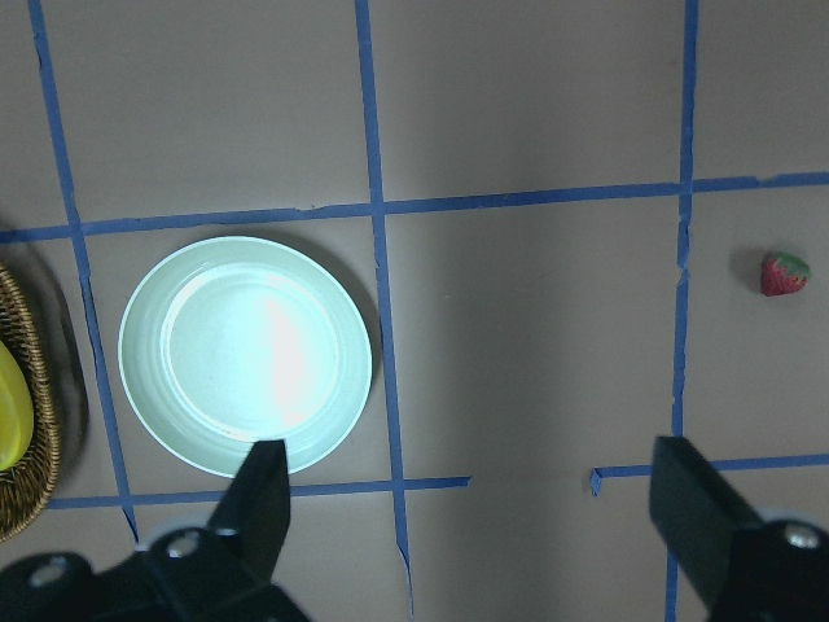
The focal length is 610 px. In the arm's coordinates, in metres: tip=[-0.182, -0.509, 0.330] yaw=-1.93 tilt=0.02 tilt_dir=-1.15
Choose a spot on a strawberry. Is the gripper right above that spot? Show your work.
Strawberry: at (786, 272)
Spot straight below the gripper: (443, 278)
Gap right in the picture ≈ 0.258 m
Gap up in the picture ≈ 0.005 m
Picture right, in the arm's axes = (cos(yaw), sin(yaw)) = (cos(-1.93), sin(-1.93)) = (-0.352, -0.936)
Picture up, in the arm's axes = (-sin(yaw), cos(yaw)) = (0.936, -0.352)
Move = gap right × picture right + gap up × picture up = 0.258 × (-0.352, -0.936) + 0.005 × (0.936, -0.352) = (-0.086, -0.243) m
Goal = tip + move = (-0.182, -0.509) + (-0.086, -0.243) = (-0.268, -0.752) m
Distance to move = √((-0.086)² + (-0.243)²) = 0.258 m
Lined up (within 0.02 m)? 0.258 ≥ 0.02, so no
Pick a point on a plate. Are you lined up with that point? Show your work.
Plate: at (242, 340)
Spot straight below the gripper: (443, 278)
Gap right in the picture ≈ -0.161 m
Gap up in the picture ≈ -0.047 m
Picture right, in the arm's axes = (cos(yaw), sin(yaw)) = (cos(-1.93), sin(-1.93)) = (-0.352, -0.936)
Picture up, in the arm's axes = (-sin(yaw), cos(yaw)) = (0.936, -0.352)
Move = gap right × picture right + gap up × picture up = -0.161 × (-0.352, -0.936) + (-0.047) × (0.936, -0.352) = (0.013, 0.167) m
Goal = tip + move = (-0.182, -0.509) + (0.013, 0.167) = (-0.169, -0.342) m
Distance to move = √(0.013² + 0.167²) = 0.168 m
Lined up (within 0.02 m)? 0.168 ≥ 0.02, so no
